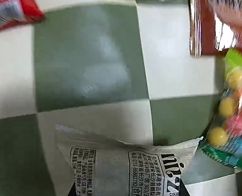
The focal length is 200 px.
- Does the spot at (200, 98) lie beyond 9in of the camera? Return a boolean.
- false
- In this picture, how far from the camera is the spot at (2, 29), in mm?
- 150mm
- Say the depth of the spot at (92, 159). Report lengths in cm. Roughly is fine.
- 10cm
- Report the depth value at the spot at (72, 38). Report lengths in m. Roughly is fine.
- 0.15m
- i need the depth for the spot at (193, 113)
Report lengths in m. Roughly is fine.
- 0.15m
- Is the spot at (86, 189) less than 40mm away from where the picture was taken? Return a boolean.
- false
